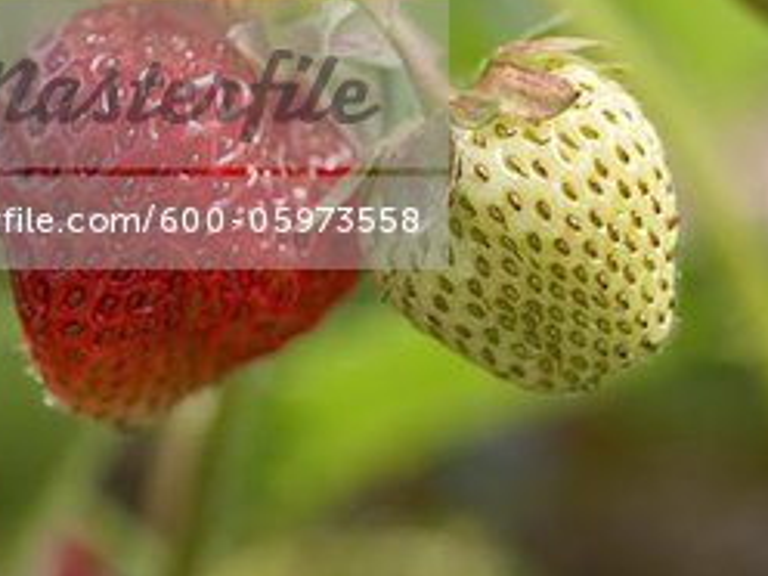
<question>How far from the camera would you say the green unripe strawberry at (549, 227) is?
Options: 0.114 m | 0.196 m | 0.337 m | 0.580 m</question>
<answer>0.337 m</answer>
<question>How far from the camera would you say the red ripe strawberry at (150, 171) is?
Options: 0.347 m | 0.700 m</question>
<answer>0.347 m</answer>
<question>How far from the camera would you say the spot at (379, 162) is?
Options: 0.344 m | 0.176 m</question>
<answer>0.344 m</answer>
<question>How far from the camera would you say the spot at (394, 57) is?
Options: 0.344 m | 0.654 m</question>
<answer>0.344 m</answer>
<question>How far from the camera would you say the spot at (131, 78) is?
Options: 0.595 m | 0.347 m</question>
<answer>0.347 m</answer>
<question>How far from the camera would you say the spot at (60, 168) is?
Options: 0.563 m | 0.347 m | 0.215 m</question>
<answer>0.347 m</answer>
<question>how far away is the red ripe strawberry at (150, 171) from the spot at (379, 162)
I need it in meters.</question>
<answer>0.020 m</answer>
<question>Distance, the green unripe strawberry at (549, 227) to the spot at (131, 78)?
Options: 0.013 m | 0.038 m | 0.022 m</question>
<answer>0.038 m</answer>
